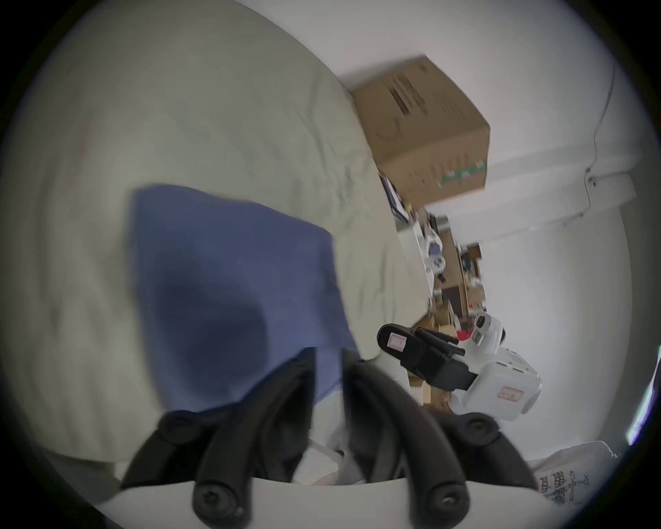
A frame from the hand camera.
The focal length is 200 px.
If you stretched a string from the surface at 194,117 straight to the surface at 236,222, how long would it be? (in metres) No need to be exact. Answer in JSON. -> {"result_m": 0.14}
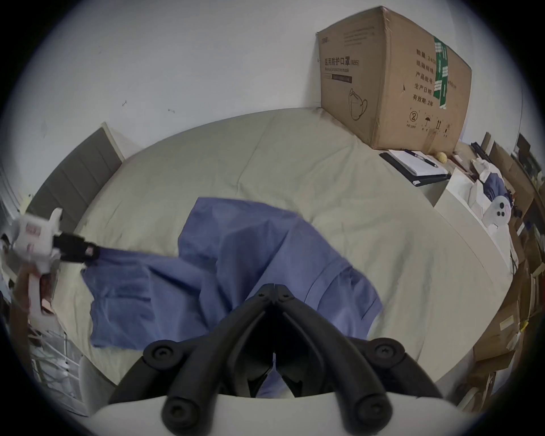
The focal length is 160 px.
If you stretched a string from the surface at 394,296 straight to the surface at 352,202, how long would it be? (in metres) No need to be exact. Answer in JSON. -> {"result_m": 0.19}
